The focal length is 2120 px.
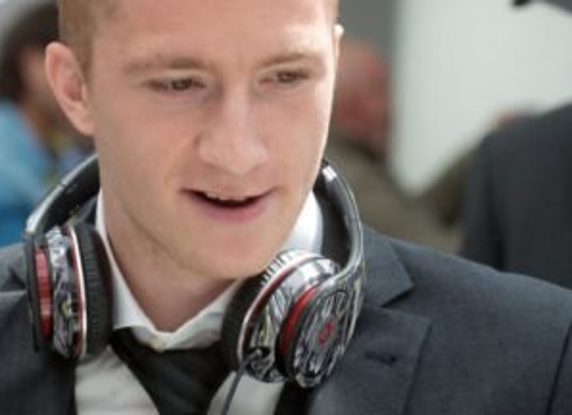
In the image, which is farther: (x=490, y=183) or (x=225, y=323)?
(x=490, y=183)

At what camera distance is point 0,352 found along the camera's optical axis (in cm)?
261

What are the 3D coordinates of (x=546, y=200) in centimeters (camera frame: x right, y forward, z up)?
(49, 398, 1)

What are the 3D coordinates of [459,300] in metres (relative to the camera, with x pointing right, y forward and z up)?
(0.21, 2.61, -0.11)

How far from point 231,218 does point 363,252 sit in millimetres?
229

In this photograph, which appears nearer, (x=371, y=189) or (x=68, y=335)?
(x=68, y=335)

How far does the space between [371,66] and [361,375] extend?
151 inches

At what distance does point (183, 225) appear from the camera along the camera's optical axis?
2.45 metres

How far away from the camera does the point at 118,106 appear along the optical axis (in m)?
2.46

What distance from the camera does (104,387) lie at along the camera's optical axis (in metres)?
2.57

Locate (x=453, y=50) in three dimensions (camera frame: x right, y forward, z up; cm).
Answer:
(61, 765, 57)

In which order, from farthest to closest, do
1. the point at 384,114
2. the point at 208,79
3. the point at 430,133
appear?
the point at 430,133, the point at 384,114, the point at 208,79

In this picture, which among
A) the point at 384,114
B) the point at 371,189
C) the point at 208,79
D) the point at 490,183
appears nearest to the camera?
the point at 208,79

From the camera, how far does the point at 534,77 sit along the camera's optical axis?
301 inches

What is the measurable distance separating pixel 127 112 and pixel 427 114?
533 cm

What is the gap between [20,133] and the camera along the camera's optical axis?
5942mm

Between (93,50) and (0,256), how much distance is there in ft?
1.26

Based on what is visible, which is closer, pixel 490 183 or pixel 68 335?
pixel 68 335

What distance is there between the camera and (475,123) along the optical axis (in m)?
7.69

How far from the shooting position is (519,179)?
13.3ft

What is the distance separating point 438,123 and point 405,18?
41cm

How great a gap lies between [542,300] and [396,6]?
5.63 m

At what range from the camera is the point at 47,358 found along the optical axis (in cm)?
257
